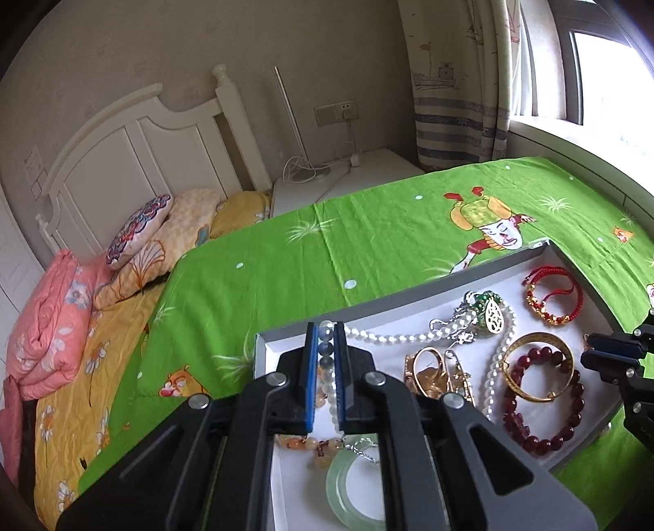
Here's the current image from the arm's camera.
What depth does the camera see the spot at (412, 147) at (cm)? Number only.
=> 102.2
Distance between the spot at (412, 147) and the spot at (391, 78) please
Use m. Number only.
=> 0.342
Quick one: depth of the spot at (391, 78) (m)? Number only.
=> 0.811
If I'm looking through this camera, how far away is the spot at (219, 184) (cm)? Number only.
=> 96.9
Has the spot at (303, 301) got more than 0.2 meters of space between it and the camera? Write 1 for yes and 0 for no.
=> 1
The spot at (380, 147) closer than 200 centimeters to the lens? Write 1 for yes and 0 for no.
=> 1
